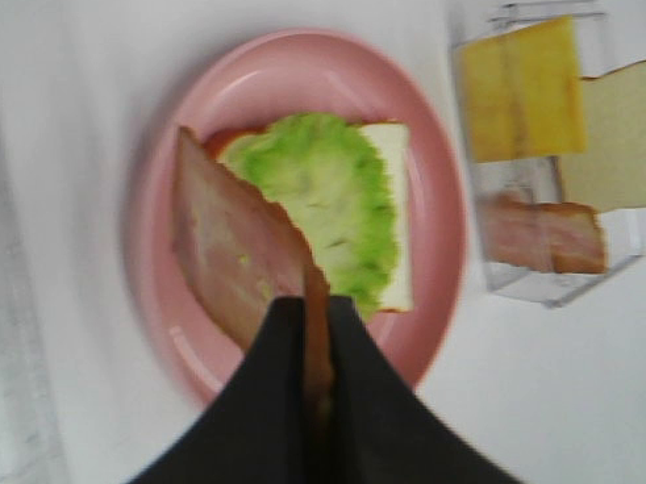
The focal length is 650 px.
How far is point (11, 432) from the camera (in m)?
0.26
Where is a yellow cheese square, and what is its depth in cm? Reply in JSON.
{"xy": [521, 75], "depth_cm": 40.1}
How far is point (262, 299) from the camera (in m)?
0.15
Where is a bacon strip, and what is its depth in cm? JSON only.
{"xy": [544, 237], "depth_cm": 40.6}
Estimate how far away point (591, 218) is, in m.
0.38
